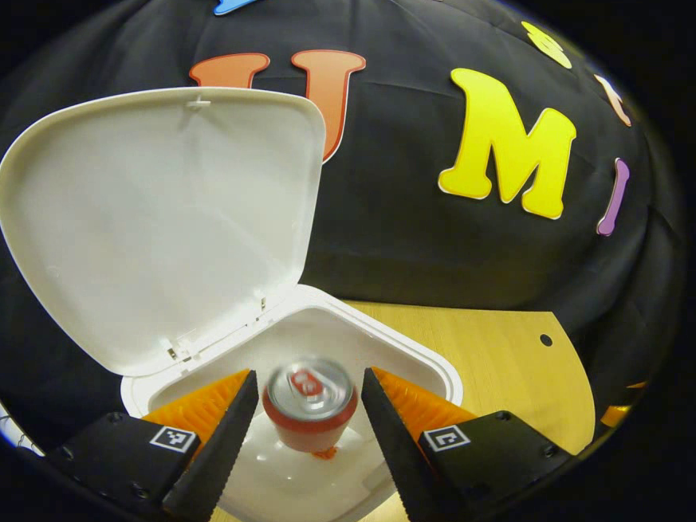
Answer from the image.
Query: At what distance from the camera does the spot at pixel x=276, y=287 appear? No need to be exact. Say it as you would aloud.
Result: twenty centimetres
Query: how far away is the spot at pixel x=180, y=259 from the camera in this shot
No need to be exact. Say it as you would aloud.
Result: twelve centimetres
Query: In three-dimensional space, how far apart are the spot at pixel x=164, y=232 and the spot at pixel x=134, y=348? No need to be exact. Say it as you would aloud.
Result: nine centimetres
